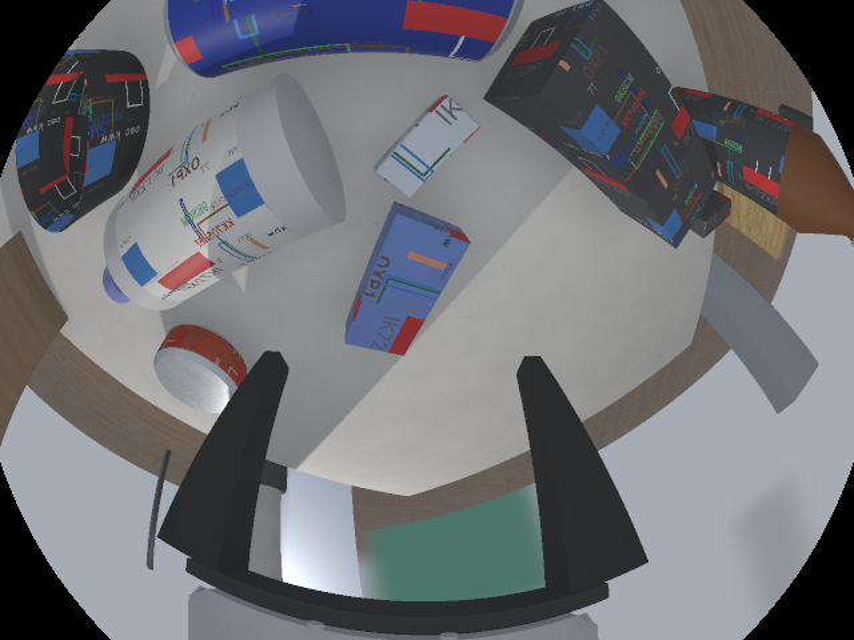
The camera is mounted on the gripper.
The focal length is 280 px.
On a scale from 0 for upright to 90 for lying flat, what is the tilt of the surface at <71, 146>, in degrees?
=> 90°
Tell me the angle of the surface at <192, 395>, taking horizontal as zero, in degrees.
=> 0°
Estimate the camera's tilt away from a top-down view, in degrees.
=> 42°
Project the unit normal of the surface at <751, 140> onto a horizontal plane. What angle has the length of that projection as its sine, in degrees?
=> 90°
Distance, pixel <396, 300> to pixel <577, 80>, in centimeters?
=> 14.4 cm
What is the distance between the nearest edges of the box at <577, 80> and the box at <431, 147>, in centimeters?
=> 1.6 cm
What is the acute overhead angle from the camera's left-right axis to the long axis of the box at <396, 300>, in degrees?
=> 64°
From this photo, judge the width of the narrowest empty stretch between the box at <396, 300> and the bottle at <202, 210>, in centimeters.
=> 2.4 cm
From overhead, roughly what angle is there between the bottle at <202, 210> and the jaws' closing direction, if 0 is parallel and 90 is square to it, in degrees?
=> 16°
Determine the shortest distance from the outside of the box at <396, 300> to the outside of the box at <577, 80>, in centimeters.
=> 7.4 cm
